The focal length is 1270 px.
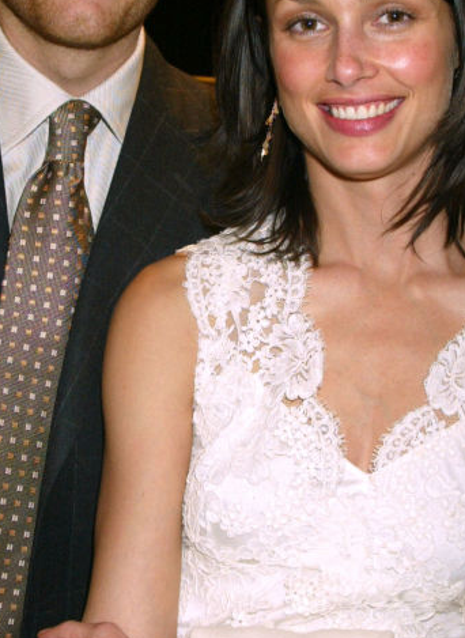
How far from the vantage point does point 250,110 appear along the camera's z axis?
1793 millimetres

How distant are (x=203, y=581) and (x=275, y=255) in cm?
43

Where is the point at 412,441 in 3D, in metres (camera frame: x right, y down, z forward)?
(0.21, 0.15, 1.53)

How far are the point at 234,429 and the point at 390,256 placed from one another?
317mm

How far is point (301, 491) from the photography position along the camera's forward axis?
1.52 metres

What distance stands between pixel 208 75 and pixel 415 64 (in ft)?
22.0

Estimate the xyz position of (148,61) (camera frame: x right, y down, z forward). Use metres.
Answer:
(-0.12, -0.37, 1.84)

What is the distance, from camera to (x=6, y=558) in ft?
5.08

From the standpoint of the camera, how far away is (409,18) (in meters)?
1.54

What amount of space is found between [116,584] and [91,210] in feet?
1.64

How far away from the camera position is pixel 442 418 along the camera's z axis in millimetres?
1556

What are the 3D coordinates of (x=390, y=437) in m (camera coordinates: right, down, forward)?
(0.19, 0.14, 1.53)

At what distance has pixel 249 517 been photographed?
60.2 inches

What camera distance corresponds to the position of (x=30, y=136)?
1.67 metres

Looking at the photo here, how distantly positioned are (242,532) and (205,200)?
1.62 ft

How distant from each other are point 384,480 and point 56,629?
0.42 meters

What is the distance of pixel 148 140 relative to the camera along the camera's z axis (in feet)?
5.71

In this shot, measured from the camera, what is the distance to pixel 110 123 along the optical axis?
1713 millimetres
